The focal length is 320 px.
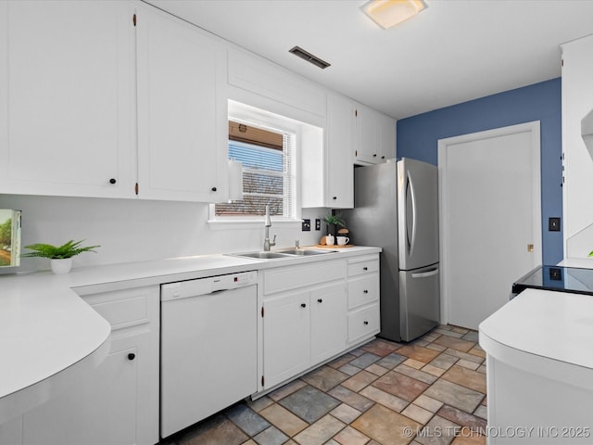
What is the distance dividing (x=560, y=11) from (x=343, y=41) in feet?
4.34

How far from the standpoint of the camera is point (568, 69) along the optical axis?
7.56ft

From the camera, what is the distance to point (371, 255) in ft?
10.0

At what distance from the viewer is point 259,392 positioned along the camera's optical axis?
207cm

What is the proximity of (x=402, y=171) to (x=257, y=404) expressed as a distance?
2.28 m

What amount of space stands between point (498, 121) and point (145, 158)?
327 centimetres

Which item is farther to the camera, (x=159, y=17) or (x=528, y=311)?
(x=159, y=17)

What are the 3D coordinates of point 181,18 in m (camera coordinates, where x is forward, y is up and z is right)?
(2.00, 1.27, -0.72)

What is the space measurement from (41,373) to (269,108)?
7.60ft

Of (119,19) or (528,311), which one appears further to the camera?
(119,19)

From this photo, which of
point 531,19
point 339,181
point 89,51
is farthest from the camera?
point 339,181

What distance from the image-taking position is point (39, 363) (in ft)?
1.84

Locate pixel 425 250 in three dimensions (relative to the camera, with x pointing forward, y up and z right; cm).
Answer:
(327, -29, 131)

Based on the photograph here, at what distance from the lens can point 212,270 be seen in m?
1.79

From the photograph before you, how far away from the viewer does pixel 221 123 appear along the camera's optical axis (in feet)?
7.24

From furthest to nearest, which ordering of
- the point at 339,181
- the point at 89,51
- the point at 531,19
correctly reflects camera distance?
the point at 339,181, the point at 531,19, the point at 89,51

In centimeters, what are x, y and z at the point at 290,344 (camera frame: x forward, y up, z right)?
(223, -84, -4)

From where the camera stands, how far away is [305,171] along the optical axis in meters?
3.19

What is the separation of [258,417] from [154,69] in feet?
6.96

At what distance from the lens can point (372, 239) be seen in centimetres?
325

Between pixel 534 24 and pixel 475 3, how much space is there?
54 centimetres

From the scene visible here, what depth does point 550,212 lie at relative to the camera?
115 inches
